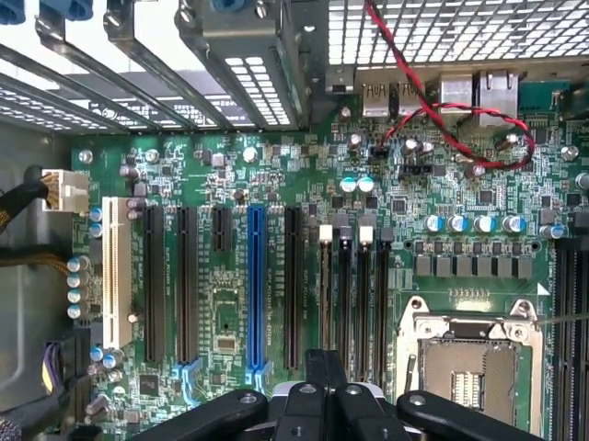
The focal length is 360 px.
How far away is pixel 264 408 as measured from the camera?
0.329 ft

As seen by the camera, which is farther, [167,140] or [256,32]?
[167,140]

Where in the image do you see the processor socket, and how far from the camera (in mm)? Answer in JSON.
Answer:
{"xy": [468, 358], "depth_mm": 196}

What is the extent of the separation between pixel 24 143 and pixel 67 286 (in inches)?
3.37

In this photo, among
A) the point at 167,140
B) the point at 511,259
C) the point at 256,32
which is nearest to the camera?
the point at 256,32

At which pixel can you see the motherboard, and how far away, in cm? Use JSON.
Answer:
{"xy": [229, 303], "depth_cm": 21.1}

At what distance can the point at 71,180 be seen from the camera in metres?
0.201

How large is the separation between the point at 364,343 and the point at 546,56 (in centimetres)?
16.2

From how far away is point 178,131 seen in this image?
0.691ft

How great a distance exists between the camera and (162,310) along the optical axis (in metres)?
0.212

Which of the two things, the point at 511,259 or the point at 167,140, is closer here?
the point at 511,259

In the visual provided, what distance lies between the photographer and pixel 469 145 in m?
0.195

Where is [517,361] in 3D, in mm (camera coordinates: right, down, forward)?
(121, 74, 194)

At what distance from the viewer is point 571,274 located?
188 mm

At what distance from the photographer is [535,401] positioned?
0.194 m

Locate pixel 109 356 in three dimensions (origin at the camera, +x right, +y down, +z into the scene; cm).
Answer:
(-10.8, 7.7, 21.0)

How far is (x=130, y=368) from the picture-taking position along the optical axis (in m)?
0.218

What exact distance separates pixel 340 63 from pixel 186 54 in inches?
3.04
